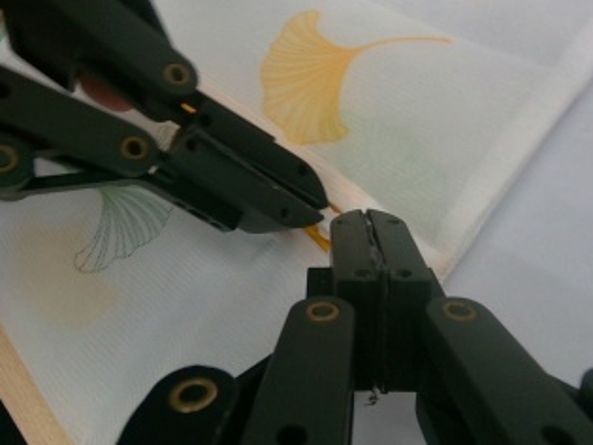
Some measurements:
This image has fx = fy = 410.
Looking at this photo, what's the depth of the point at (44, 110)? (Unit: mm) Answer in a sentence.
Measured from the camera, the point at (44, 110) is 75 mm away.
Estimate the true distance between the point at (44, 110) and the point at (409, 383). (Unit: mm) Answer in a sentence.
The distance from the point at (44, 110) to the point at (409, 383) is 79 mm.
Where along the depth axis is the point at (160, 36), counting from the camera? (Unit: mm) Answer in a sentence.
The point at (160, 36) lies at roughly 90 mm from the camera.
